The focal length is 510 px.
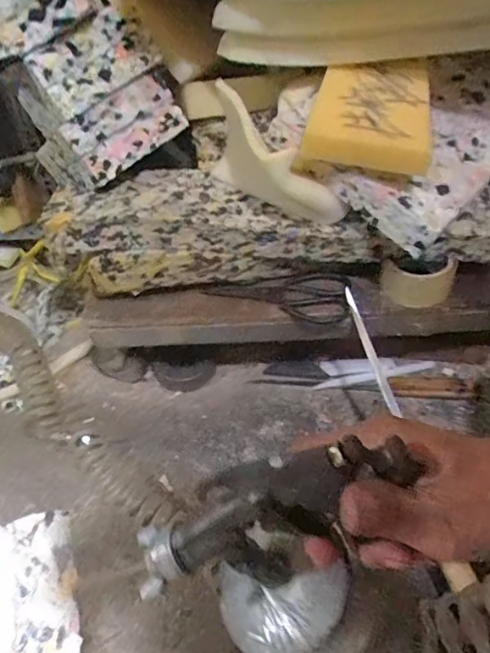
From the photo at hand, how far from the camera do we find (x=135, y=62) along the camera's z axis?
67.5 cm

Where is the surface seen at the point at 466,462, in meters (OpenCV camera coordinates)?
(0.100, 0.062, 0.231)

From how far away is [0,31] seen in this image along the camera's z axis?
609 millimetres

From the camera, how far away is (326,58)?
29.32 inches

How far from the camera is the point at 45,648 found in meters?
0.271

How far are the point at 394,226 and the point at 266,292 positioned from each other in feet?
0.659

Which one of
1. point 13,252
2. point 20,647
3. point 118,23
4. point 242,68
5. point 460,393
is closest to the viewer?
point 20,647

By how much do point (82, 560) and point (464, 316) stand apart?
62.4cm

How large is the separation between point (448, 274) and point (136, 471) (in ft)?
1.688

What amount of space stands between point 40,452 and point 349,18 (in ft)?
2.485

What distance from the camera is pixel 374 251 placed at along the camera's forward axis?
0.705 metres

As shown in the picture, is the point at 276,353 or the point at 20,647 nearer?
the point at 20,647

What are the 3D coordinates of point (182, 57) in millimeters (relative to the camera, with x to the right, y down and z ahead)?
(-86, -373, 709)

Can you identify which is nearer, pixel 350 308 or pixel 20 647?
pixel 20 647

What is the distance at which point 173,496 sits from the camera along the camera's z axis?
74.1 centimetres

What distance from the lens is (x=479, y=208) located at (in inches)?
27.72

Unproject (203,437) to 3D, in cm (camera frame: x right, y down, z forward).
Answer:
(-6.2, 16.7, 77.2)

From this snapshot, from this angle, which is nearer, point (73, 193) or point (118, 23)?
point (118, 23)

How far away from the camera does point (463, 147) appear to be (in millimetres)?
712

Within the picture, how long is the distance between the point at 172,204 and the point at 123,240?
83 millimetres

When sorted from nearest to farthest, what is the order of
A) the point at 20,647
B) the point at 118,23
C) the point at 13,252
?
the point at 20,647
the point at 118,23
the point at 13,252

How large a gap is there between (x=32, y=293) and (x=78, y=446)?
441 mm

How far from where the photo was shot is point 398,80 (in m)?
0.654
